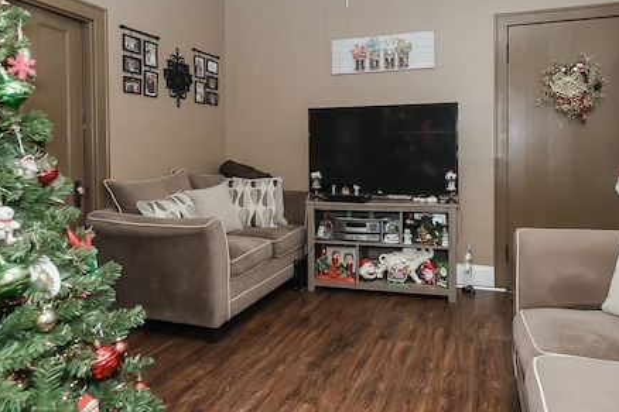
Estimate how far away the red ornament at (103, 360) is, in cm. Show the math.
Edges: (105, 345), (105, 378)
Real size: about 8.6 cm
Size in pixels = 378 - 345 = 33 px
Focal length: about 450 px
Distance = focal length * real size / size in pixels = 450 * 8.6 / 33 = 117.3 cm
